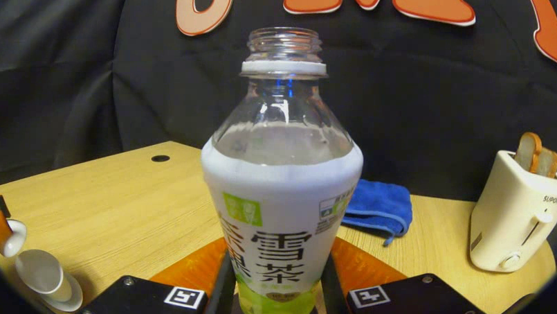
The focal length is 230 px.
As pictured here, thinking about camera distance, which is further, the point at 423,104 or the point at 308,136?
the point at 423,104

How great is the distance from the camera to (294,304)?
102 millimetres

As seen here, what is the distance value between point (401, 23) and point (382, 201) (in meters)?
0.31

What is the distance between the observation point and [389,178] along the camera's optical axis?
0.37 m

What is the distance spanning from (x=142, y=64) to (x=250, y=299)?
0.72 metres

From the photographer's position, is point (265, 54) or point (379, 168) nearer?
point (265, 54)

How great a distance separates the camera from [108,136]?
685 mm

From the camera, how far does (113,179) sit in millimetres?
399

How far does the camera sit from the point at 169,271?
85 millimetres

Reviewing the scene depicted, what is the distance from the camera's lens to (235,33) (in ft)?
1.27

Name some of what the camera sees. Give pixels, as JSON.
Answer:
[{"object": "cream toaster", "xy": [515, 209]}, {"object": "uncapped water bottle", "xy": [281, 209]}, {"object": "lid", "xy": [14, 237]}, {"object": "lidless white teacup", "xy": [40, 273]}]

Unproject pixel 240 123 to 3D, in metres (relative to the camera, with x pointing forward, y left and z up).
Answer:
(0.066, 0.012, 0.011)

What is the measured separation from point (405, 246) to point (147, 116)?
77.5cm

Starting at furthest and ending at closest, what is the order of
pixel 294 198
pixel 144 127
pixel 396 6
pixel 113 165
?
pixel 144 127 → pixel 113 165 → pixel 396 6 → pixel 294 198

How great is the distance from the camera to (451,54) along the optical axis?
0.22 meters

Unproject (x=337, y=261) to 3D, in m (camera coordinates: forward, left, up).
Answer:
(0.101, -0.030, -0.062)

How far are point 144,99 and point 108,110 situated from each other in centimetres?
21.4

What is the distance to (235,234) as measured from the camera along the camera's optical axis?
72mm
